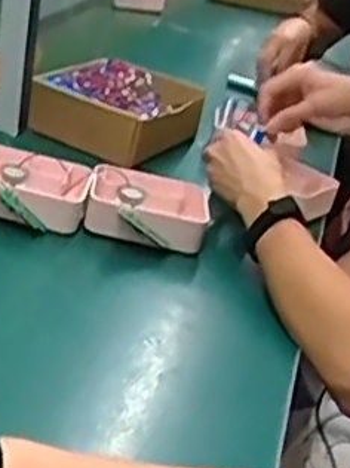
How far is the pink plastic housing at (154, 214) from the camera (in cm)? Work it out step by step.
Opposite edges: (89, 196), (210, 222)
Physical span ≈ 13.5 cm
Span in the image = √((210 - 89)² + (222 - 196)²) = 124 px
Focal length ≈ 840 px
Depth = focal length × physical span / span in the image = 840 × 13.5 / 124 = 91.5 cm
